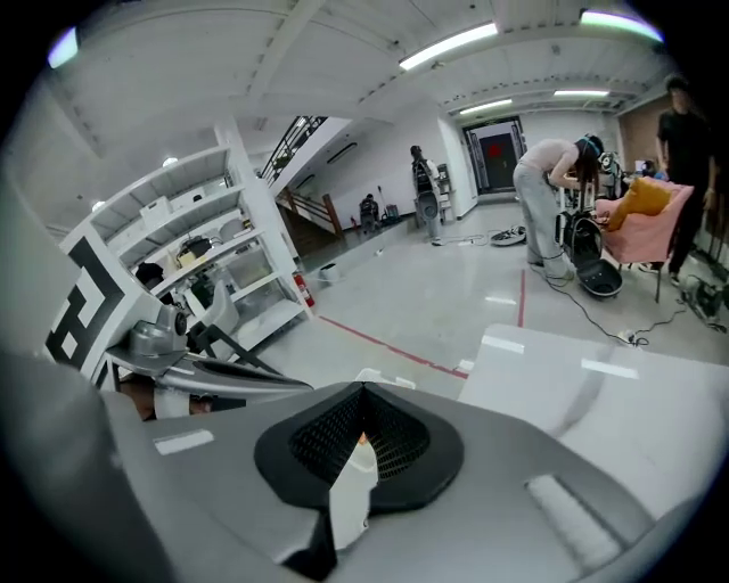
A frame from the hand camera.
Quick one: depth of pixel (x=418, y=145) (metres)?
3.003 m

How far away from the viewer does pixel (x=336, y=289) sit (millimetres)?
2214 mm

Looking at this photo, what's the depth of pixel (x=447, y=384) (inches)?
29.1 in

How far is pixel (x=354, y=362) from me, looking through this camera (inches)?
42.1 in

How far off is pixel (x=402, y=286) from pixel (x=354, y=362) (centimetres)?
95.1 cm

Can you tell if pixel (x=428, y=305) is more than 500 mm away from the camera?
yep

